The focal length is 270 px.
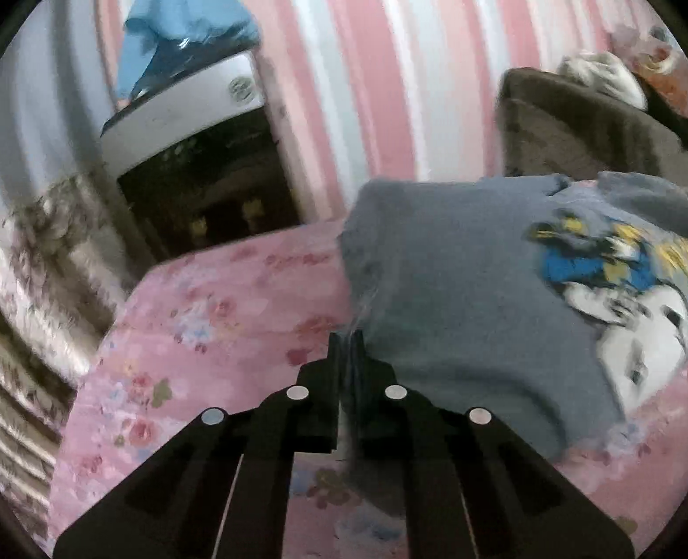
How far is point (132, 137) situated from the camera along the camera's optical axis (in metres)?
0.33

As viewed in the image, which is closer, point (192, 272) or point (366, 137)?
point (192, 272)

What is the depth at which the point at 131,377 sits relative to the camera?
196mm

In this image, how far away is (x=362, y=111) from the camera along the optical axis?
0.65 metres

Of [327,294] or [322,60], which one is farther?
[322,60]

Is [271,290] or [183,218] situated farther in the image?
[183,218]

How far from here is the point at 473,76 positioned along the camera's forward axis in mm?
569

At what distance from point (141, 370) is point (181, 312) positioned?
0.08 metres

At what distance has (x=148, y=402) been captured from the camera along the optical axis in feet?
0.56

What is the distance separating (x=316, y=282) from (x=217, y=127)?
1.096 feet

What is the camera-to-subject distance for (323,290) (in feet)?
0.81

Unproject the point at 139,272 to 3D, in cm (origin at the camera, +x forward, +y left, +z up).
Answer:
(54.7, 52.0, 1.7)

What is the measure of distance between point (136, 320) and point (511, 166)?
104.3 centimetres

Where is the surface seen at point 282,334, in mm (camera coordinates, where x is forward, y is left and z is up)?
(213, 49, -45)

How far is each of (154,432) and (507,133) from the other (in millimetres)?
1040

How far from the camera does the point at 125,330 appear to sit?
0.849ft

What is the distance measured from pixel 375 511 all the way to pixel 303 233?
0.995 feet

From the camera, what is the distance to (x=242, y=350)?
20.8cm

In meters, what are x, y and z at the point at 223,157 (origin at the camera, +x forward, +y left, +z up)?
(0.408, 0.210, 0.213)

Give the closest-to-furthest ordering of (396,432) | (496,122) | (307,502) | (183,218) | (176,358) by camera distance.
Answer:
(396,432) → (307,502) → (176,358) → (183,218) → (496,122)

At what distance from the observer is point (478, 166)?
0.76 m

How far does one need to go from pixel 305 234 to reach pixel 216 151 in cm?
24.8

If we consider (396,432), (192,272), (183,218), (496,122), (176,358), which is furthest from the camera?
(496,122)
